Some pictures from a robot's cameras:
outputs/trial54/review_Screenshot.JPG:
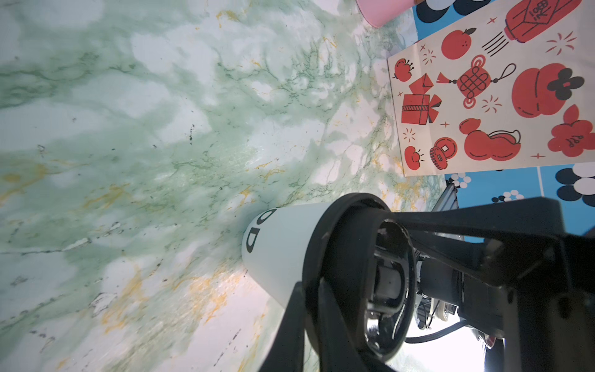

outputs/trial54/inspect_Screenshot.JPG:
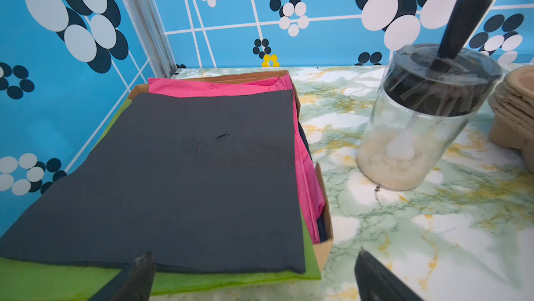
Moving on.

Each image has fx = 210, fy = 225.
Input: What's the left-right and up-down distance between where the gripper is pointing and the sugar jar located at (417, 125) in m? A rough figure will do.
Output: right by 0.12 metres and up by 0.03 metres
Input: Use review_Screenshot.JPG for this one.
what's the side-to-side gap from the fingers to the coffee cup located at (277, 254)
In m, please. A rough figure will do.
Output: left by 0.02 metres
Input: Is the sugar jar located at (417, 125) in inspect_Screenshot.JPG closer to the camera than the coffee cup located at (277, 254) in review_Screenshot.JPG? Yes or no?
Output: no
